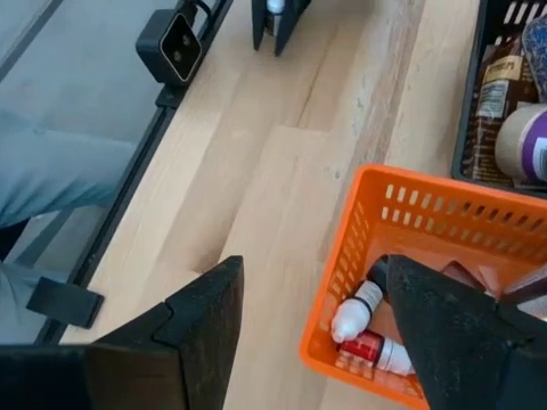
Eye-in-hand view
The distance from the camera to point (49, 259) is 1088 mm.
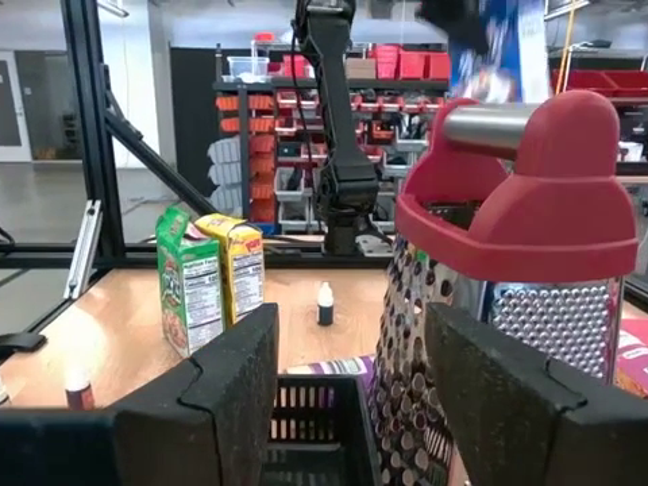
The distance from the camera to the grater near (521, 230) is 167 mm.
